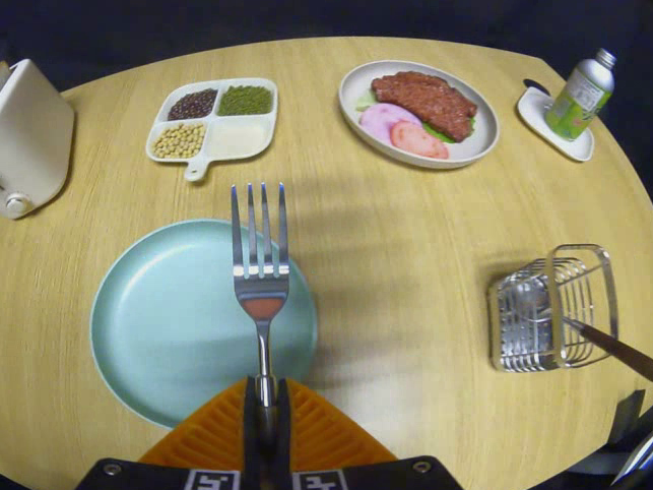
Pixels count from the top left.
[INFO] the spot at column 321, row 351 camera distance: 28 centimetres.
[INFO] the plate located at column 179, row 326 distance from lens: 27 centimetres.
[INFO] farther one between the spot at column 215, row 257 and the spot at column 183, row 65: The spot at column 183, row 65.
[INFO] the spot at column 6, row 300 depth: 27 centimetres.
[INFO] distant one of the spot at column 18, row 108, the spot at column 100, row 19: The spot at column 100, row 19.
